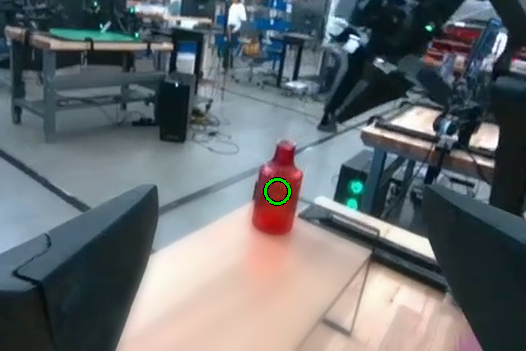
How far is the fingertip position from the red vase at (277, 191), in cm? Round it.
About 42 cm.
